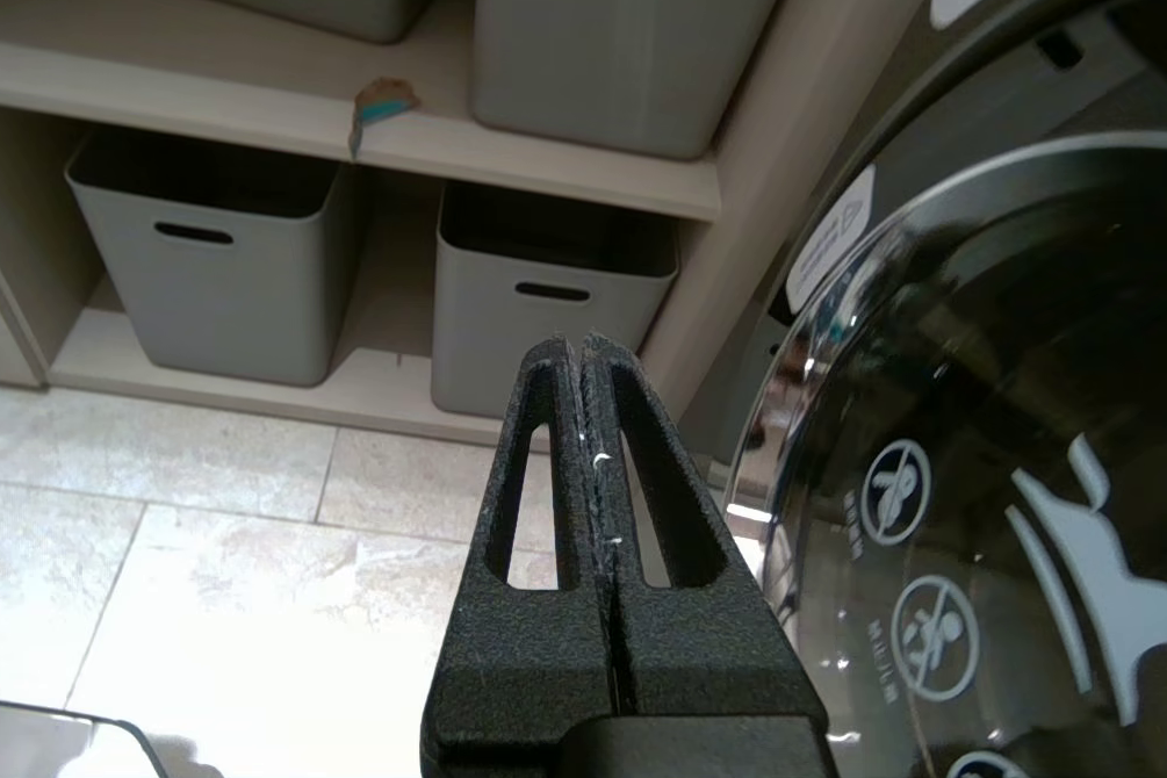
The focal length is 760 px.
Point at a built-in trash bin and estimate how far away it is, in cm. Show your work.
Pixel: (550, 269)
Endpoints: (436, 294), (650, 323)
Size in pixels = √((650 - 436)² + (323 - 294)²) = 216 px
Physical size ≈ 23.7 cm
Distance = focal length · physical size / size in pixels = 760 · 23.7 / 216 = 83.4 cm
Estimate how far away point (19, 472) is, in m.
0.896
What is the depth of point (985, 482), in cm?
32.9
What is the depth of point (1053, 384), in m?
0.304
